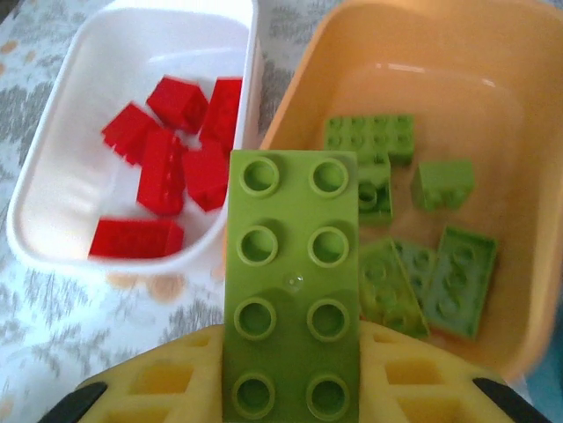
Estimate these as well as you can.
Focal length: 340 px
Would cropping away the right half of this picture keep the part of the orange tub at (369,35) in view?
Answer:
no
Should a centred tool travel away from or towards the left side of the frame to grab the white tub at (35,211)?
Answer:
towards
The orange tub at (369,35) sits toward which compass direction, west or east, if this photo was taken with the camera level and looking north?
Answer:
east
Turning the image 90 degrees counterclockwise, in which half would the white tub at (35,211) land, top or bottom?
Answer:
bottom
